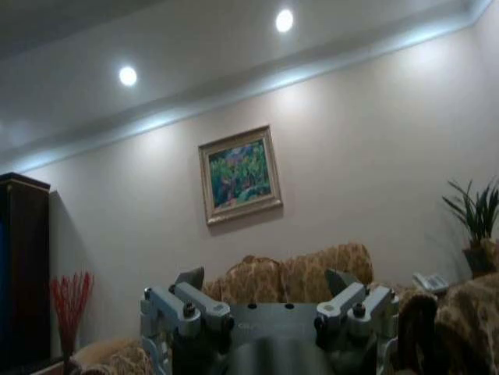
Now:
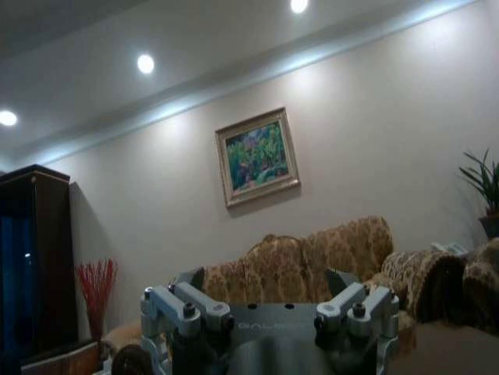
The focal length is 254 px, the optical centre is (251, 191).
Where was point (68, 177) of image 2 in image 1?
[48, 186]
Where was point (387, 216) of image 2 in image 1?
[368, 245]
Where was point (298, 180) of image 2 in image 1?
[280, 201]
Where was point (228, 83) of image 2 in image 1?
[213, 99]
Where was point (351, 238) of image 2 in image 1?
[330, 265]
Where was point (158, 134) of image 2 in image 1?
[141, 146]
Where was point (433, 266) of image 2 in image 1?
[406, 305]
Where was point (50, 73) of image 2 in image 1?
[28, 82]
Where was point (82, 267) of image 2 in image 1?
[57, 280]
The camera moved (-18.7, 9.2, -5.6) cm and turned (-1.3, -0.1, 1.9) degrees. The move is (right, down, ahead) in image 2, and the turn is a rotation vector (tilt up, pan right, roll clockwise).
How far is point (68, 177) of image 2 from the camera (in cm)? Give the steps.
Same point in image 1: (48, 186)
Lens distortion: small
With the camera's turn undone = (48, 186) rotated by (1.3, 0.1, -1.9) degrees = (48, 187)
Shift in x = 48 - 68 = -20 px
Pixels from centre = 48 - 251 = -203 px
Depth = (focal length * move right - pixels from centre * move ahead) / shift = (254 * (-18.7) - (-203) * (-5.6)) / (-20) = (-4749.8 - 1136.8) / (-20) = -5886.6 / (-20) = 294.3 cm
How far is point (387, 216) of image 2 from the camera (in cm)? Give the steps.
Same point in image 1: (368, 245)
Lens distortion: small, but non-square pixels can throw off triangulation
Estimated depth ~ 251.6 cm
